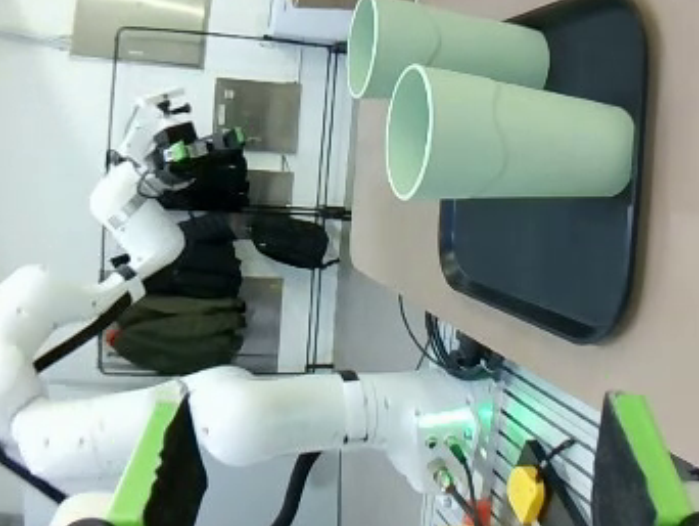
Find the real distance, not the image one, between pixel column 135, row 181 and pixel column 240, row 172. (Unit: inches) roughly 113.4 inches
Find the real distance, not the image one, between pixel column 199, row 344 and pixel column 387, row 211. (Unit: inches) roughly 124.9 inches
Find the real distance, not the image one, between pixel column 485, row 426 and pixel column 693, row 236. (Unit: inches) roughly 24.2 inches
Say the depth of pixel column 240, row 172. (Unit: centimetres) Roughly 401.6 centimetres.
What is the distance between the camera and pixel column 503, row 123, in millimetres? It's 442 millimetres away.
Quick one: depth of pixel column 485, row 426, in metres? Around 0.991 metres.
